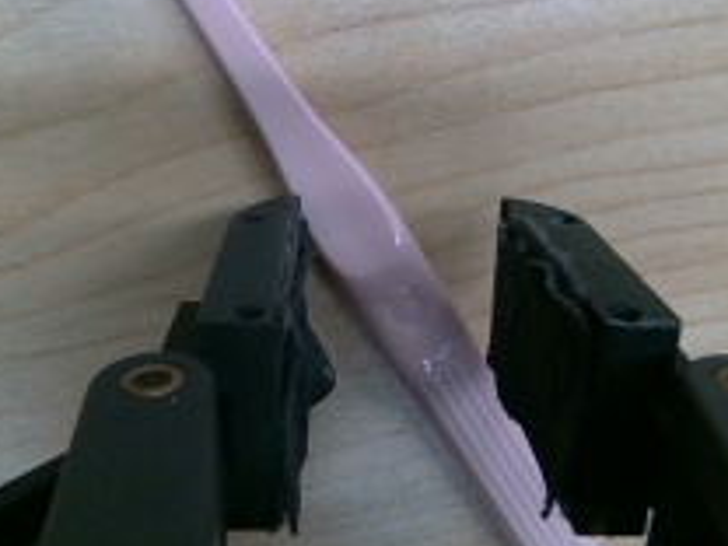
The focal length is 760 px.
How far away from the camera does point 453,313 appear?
11.6cm

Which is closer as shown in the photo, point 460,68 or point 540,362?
point 540,362

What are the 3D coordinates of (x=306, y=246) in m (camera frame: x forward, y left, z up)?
(0.100, 0.008, 0.004)

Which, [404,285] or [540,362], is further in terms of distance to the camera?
[404,285]

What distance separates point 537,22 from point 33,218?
0.252 ft

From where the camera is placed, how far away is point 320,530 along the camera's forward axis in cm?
12.2

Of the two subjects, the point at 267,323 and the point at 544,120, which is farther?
the point at 544,120

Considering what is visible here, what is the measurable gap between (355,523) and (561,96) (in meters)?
0.074

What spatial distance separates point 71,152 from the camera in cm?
10.0

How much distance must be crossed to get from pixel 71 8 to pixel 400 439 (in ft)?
0.260

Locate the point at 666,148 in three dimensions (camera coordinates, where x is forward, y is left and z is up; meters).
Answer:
(0.121, -0.048, 0.020)

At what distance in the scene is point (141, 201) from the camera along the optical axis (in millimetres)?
104

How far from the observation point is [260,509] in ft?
0.243

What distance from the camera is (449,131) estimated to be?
11.2 cm

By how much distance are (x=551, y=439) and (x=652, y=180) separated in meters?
0.058

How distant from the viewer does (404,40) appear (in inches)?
4.23

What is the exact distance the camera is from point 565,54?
11.4 cm

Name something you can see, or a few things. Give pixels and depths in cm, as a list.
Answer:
- pink toothbrush (355, 229): 11.0 cm
